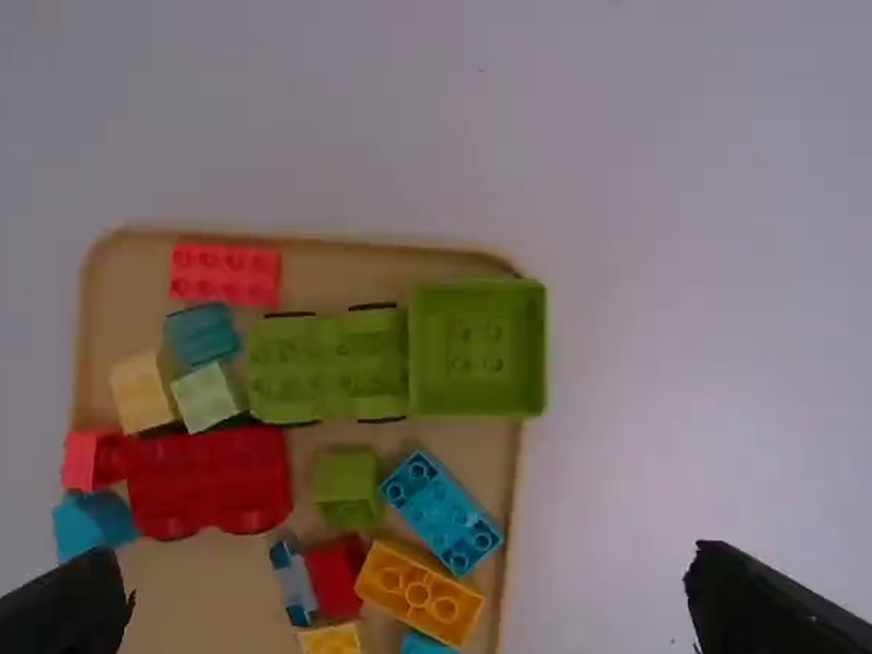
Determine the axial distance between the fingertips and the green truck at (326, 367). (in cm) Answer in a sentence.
Along the gripper's pointing direction, the green truck at (326, 367) lies ahead of the fingertips by 20.5 centimeters.
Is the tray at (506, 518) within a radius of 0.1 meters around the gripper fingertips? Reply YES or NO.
NO.
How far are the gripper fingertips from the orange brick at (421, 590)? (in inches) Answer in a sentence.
The orange brick at (421, 590) lies roughly 8.9 inches from the fingertips.
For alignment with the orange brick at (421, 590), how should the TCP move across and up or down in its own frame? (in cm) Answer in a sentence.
The gripper should go 0.7 centimeters to the right and 16.7 centimeters down.
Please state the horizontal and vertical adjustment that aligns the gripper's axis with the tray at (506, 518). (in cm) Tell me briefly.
You'd move 5.4 centimeters to the right and 14.2 centimeters down.
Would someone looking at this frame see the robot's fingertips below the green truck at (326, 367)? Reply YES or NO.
YES.
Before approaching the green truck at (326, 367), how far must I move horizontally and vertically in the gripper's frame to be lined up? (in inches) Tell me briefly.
Go 1.7 inches to the left and 2.5 inches down.
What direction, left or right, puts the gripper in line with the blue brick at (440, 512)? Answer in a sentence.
The lateral correction needed for the blue brick at (440, 512) is to the right.
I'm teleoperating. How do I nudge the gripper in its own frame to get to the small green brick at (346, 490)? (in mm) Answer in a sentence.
It's 32 millimeters to the left, 119 millimeters down and 174 millimeters forward.
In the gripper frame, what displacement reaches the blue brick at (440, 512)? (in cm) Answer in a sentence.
You'd move 1.7 centimeters to the right, 12.9 centimeters down and 16.8 centimeters forward.
